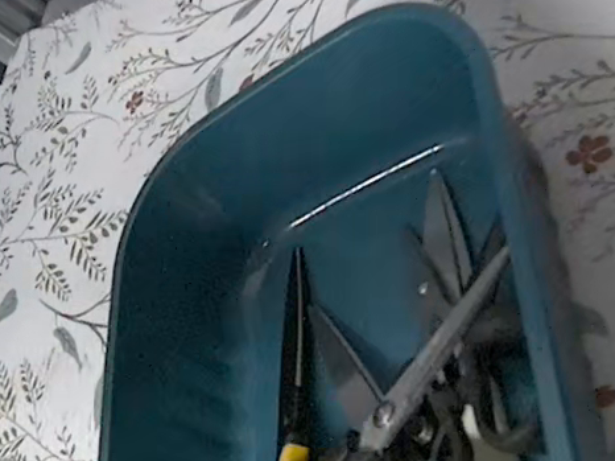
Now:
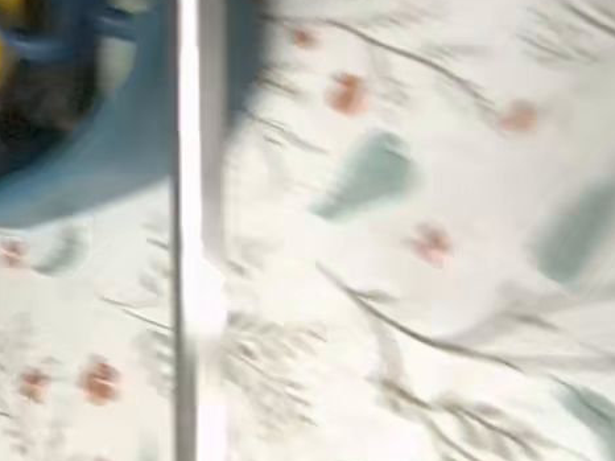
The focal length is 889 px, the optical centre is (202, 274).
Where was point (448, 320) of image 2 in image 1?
out of view
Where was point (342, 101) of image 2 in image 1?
out of view
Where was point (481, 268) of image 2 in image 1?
out of view
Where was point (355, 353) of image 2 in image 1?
out of view
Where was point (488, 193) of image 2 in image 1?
out of view
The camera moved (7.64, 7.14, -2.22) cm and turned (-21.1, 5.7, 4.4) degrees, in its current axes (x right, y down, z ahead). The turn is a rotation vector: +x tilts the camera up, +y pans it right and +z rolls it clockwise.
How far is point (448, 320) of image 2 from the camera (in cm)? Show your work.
Same point in image 1: out of view, so can't triangulate
Depth ~ 23.3 cm
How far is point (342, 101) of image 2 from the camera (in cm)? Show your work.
Same point in image 1: out of view, so can't triangulate
Depth ~ 25.9 cm
